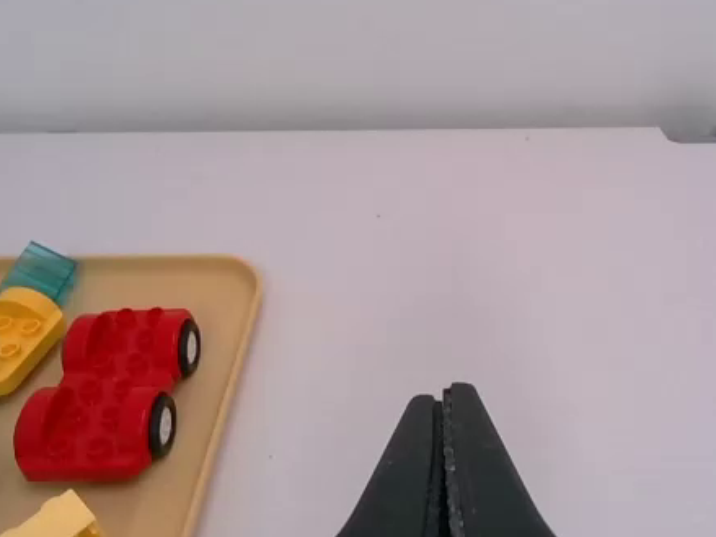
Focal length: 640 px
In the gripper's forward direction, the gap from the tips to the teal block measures 9.6 inches.
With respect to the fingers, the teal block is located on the left.
